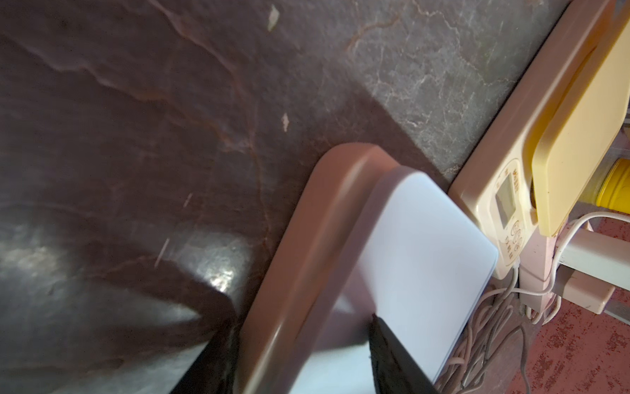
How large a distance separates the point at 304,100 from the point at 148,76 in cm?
4.7

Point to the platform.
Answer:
(418, 249)

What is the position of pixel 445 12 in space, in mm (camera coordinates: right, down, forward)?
(59, -78, 111)

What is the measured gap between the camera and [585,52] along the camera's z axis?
0.510 feet

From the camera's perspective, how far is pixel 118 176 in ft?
0.204

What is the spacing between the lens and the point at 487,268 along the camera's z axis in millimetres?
138

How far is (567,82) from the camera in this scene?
6.06 inches

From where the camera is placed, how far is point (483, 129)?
162mm

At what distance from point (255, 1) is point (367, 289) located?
0.309 feet

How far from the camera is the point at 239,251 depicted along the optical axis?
0.295 ft

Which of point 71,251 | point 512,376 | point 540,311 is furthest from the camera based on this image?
point 512,376

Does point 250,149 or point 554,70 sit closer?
point 250,149

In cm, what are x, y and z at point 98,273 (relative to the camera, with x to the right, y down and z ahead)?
(-6.3, 2.1, 6.6)

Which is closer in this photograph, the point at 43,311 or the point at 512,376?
the point at 43,311

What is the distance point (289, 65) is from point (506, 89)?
6.30 inches

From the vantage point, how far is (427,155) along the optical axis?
136mm

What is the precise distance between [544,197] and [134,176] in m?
0.228

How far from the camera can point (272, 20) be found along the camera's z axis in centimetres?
7.2
